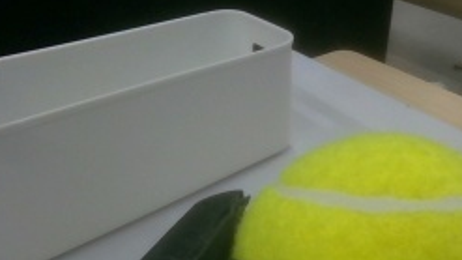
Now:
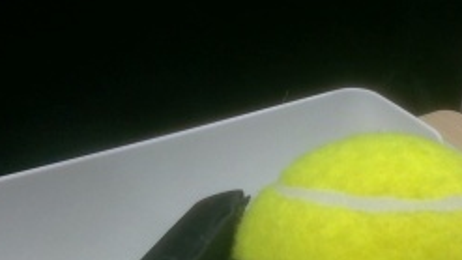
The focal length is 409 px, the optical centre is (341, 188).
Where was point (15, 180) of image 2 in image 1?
out of view
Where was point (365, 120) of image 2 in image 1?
[241, 39]
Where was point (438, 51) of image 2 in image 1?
[356, 16]
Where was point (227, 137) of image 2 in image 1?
[106, 53]
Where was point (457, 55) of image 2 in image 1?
[374, 18]
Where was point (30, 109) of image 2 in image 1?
out of view
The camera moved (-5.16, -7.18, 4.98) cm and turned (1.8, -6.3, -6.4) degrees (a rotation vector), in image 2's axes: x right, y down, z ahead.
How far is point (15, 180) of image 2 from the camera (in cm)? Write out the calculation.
Match in image 1: out of view, so can't triangulate
Depth ≈ 20.5 cm
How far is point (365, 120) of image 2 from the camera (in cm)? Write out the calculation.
Match in image 1: (241, 39)
Lens distortion: small
With the camera's turn undone = (241, 39) rotated by (-1.8, 6.3, 6.4) degrees = (304, 49)
Disparity in y = 49 - 120 = -71 px
Pixels from centre = 49 - 188 = -139 px
Depth = (focal length * move down - pixels from centre * move ahead) / disparity = (409 * (-7.18) - (-139) * 4.98) / (-71) = (-2936.62 - (-692.22)) / (-71) = -2244.4 / (-71) = 31.6 cm
